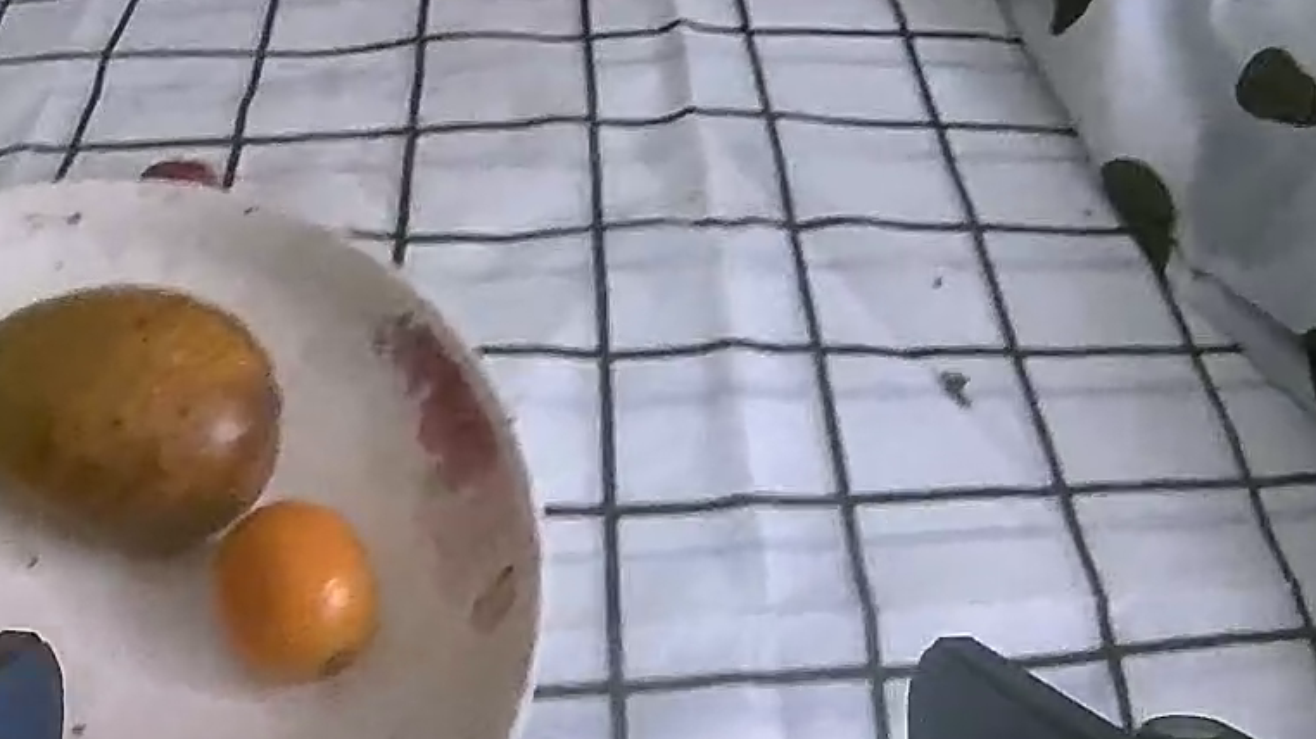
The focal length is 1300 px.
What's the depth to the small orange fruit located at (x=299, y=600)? Close to 0.211 metres.
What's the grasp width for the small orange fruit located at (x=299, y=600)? roughly 0.027 metres
